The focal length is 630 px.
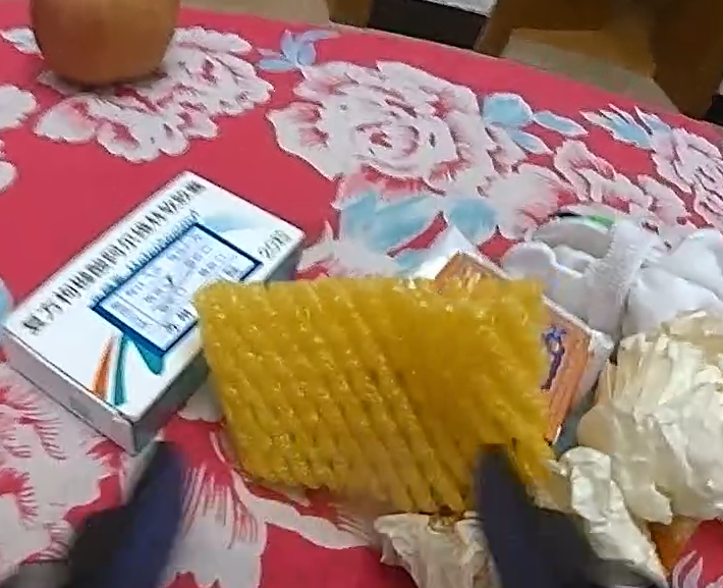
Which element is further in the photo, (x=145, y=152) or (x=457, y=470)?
(x=145, y=152)

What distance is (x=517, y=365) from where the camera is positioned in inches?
5.15

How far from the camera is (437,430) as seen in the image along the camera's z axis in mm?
140

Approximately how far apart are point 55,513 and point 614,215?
284 mm

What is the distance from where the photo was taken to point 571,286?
21.0cm

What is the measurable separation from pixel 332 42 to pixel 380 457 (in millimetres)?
282

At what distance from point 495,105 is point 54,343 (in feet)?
0.932

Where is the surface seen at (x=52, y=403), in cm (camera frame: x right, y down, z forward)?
(-8.7, 3.1, 15.9)

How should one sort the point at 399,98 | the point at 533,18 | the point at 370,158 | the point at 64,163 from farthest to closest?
the point at 533,18 > the point at 399,98 > the point at 370,158 > the point at 64,163

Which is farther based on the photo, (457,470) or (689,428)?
(457,470)

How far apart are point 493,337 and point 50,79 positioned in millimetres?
246

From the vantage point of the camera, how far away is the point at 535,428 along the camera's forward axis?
5.15 inches

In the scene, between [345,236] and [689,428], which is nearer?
[689,428]

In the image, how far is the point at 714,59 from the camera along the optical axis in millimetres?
1911

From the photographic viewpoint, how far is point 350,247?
0.233 meters

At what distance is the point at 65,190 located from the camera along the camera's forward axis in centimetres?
21.6

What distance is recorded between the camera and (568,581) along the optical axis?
80mm

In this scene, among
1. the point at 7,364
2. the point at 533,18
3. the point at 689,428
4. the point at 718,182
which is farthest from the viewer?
the point at 533,18

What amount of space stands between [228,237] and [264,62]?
0.164 meters

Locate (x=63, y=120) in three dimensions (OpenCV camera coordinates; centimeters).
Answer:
(-12.9, -7.6, 24.3)

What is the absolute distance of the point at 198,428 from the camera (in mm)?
167

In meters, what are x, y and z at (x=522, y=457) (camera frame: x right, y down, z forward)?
(0.035, 0.035, 0.130)

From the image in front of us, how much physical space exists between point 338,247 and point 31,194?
11.9 centimetres
